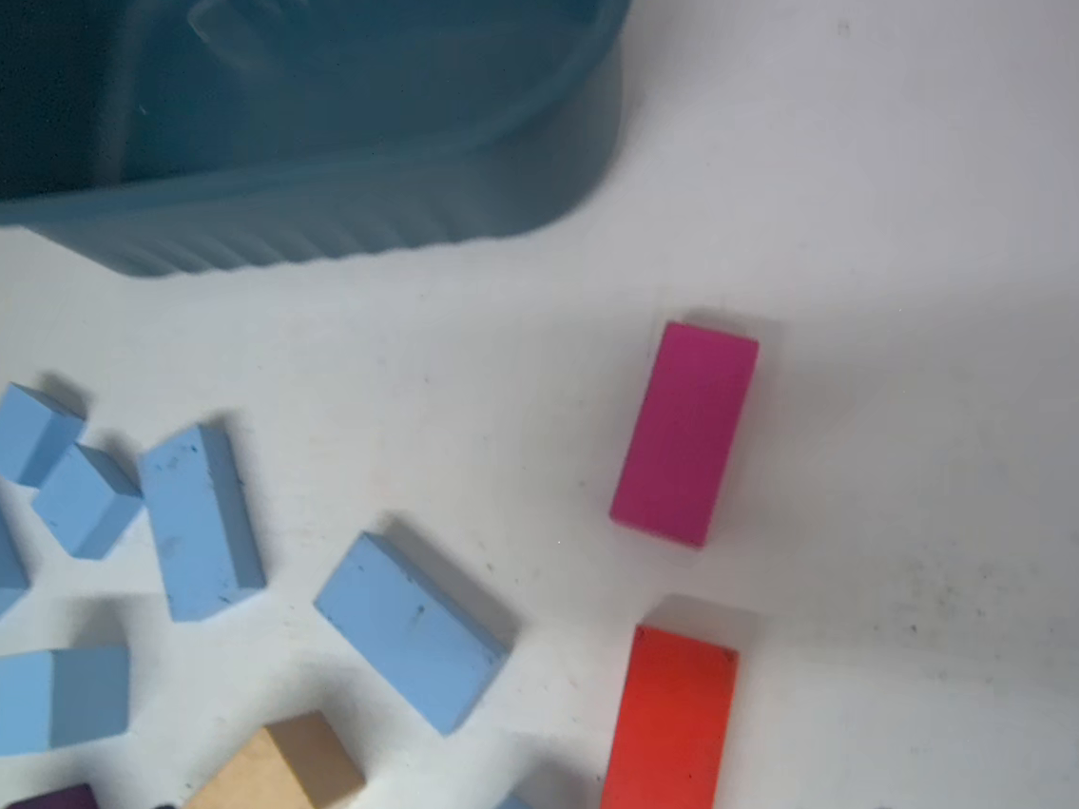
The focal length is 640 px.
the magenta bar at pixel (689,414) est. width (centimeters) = 2.8
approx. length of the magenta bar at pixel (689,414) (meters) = 0.059
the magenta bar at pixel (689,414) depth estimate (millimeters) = 191
